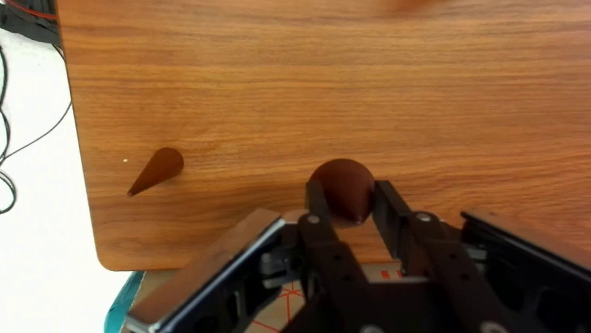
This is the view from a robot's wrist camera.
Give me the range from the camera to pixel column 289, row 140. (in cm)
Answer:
about 26.3 centimetres
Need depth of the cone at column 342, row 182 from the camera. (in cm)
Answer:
about 17.1 centimetres
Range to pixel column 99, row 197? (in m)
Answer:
about 0.268 metres
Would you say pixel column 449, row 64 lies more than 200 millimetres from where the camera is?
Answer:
yes
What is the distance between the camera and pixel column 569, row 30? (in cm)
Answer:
about 24.8 centimetres
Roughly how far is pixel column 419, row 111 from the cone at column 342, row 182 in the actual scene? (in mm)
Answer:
about 125 millimetres
